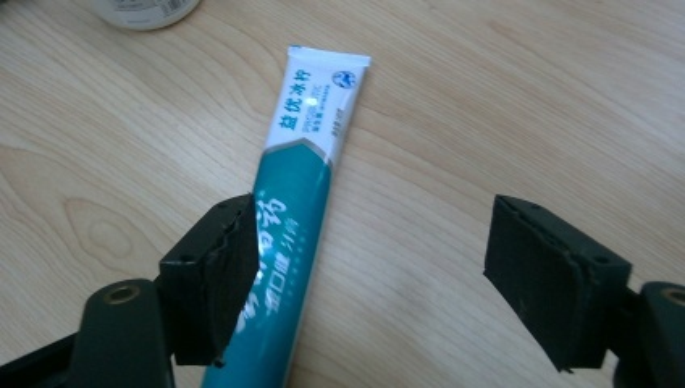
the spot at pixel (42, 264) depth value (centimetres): 16.0
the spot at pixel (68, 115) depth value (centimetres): 18.8
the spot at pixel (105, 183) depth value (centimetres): 17.5
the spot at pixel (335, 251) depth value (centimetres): 16.4
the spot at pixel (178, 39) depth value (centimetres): 20.6
